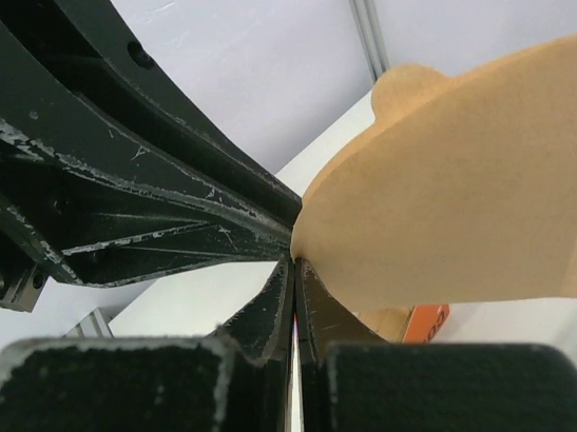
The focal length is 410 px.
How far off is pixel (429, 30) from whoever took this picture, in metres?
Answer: Approximately 0.711 metres.
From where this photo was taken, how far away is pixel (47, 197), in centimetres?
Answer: About 12.1 centimetres from the camera.
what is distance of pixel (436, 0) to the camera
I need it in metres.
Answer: 0.660 metres or so.
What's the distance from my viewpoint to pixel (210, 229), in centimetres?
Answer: It's 13.8 centimetres away.
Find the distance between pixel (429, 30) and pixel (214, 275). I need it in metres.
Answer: Approximately 0.560 metres.
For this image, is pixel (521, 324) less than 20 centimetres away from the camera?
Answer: Nope.
